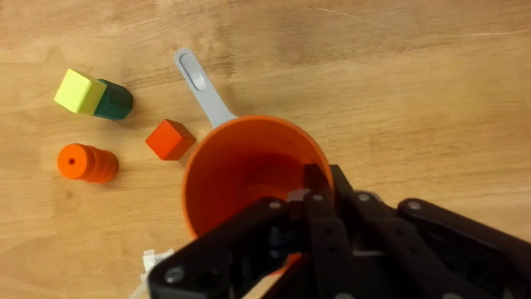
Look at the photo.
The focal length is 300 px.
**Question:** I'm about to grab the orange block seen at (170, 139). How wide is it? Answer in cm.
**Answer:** 4.0 cm

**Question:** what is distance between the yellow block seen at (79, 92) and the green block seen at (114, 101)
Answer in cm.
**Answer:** 3.8 cm

